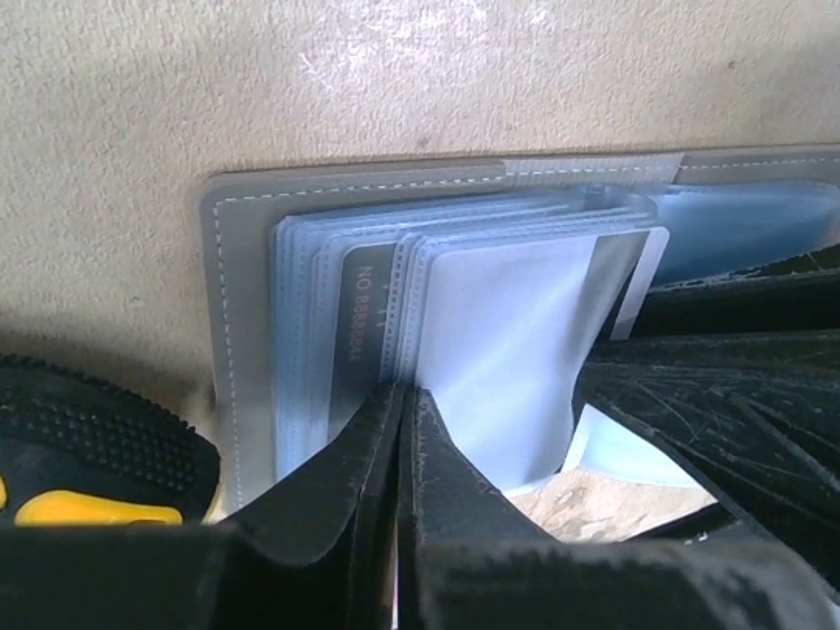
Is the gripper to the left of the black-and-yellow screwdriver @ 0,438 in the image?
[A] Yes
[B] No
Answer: [B]
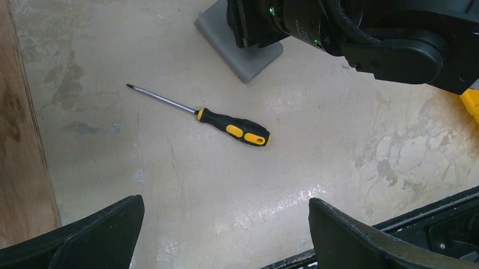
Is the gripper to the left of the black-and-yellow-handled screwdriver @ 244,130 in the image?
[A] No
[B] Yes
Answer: [B]
